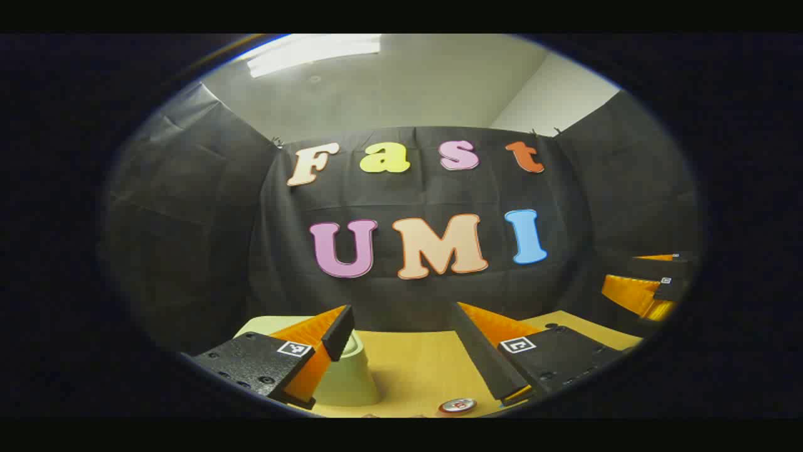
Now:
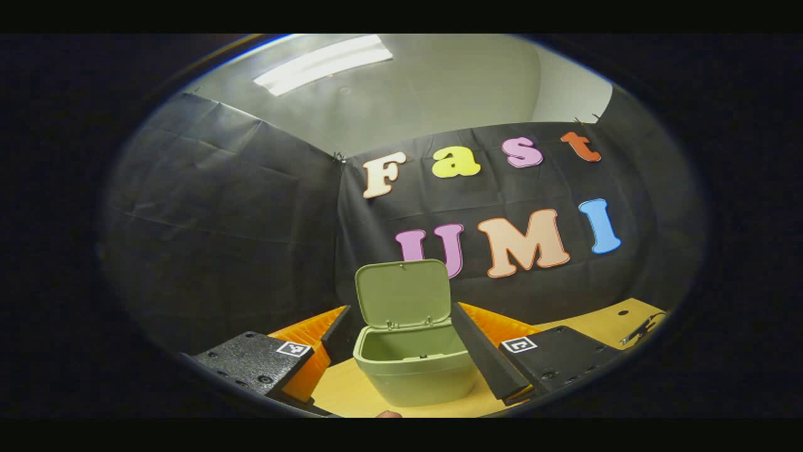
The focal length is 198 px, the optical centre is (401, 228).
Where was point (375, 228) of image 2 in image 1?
[292, 217]
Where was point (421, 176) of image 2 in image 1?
[348, 169]
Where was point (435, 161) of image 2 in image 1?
[366, 154]
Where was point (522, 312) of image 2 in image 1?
[436, 317]
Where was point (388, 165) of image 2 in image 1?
[318, 154]
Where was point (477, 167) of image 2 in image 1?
[406, 165]
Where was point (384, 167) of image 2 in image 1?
[315, 156]
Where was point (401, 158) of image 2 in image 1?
[334, 149]
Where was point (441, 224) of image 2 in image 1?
[355, 219]
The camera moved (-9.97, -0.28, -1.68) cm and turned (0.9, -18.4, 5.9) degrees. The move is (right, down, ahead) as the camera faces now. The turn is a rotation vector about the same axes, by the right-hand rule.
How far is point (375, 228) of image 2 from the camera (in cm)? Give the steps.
In image 1: (292, 217)
Lens distortion: too large to triangulate
Depth ~ 99.0 cm
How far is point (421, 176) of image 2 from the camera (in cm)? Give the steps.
In image 1: (348, 169)
Lens distortion: too large to triangulate
Depth ~ 97.4 cm
